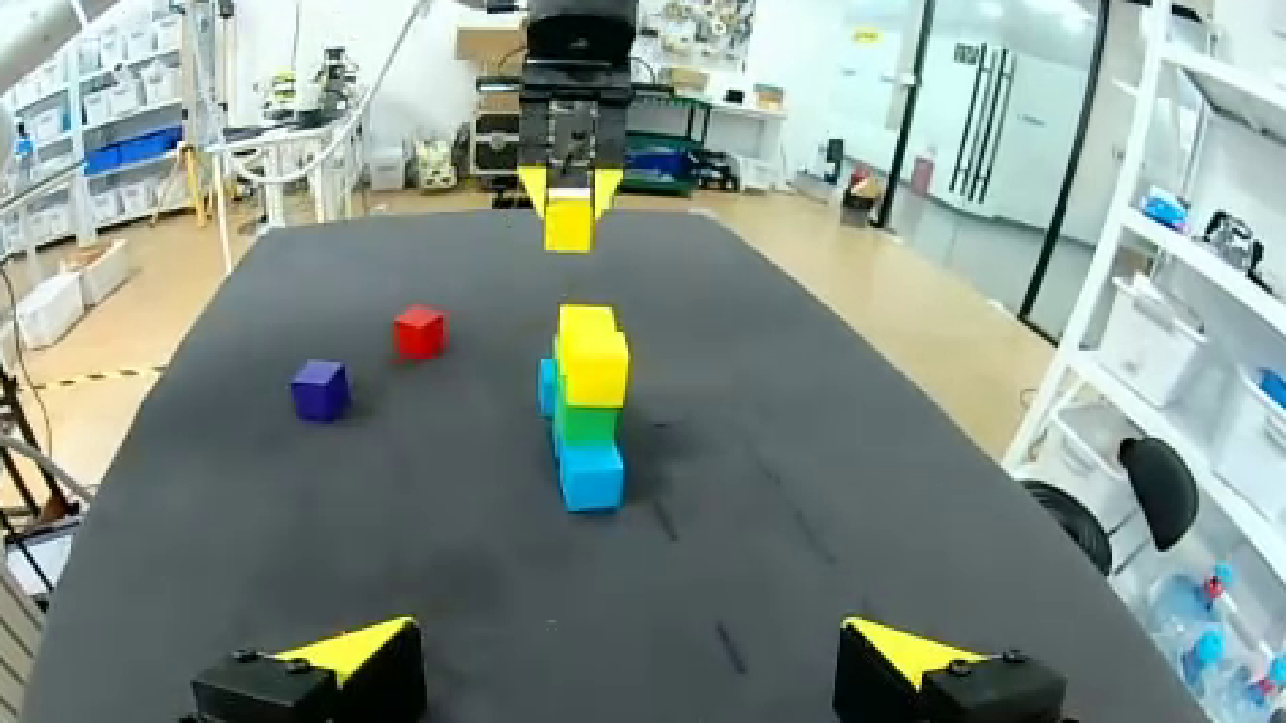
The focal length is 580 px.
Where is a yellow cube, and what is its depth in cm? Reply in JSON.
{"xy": [594, 351], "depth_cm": 29.0}
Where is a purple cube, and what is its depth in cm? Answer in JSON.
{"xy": [322, 384], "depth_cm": 33.7}
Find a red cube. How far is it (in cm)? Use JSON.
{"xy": [420, 335], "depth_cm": 41.7}
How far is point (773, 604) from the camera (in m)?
0.281
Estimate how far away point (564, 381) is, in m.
0.311
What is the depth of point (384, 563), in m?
0.270
